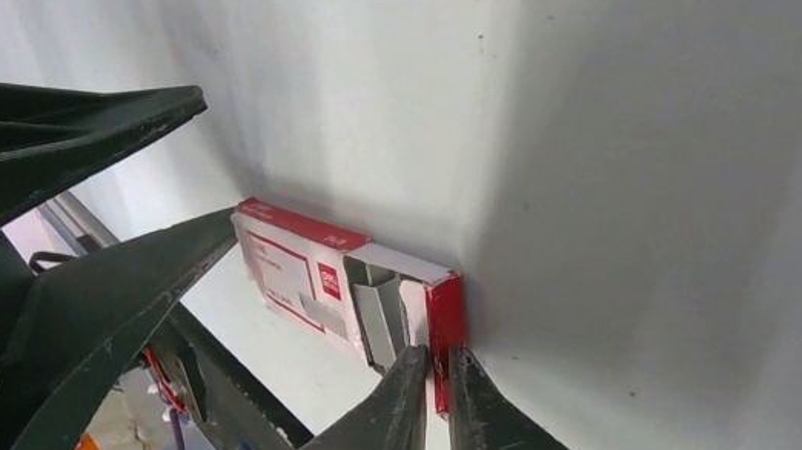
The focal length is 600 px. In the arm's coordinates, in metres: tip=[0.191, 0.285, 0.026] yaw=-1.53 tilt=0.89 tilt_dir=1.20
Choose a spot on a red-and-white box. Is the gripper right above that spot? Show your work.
Red-and-white box: at (375, 300)
Where the gripper would land: (436, 357)
Offset right in the picture ≈ -0.021 m
Offset up in the picture ≈ 0.008 m
Picture right, in the arm's axes = (cos(yaw), sin(yaw)) = (cos(-1.53), sin(-1.53)) = (0.041, -0.999)
Picture up, in the arm's axes = (-sin(yaw), cos(yaw)) = (0.999, 0.041)
Move = offset right × picture right + offset up × picture up = -0.021 × (0.041, -0.999) + 0.008 × (0.999, 0.041) = (0.007, 0.021) m
Target = tip + move = (0.191, 0.285) + (0.007, 0.021) = (0.198, 0.306) m
Distance to move = √(0.007² + 0.021²) = 0.022 m
Lined up (within 0.02 m)? 0.022 ≥ 0.02, so no
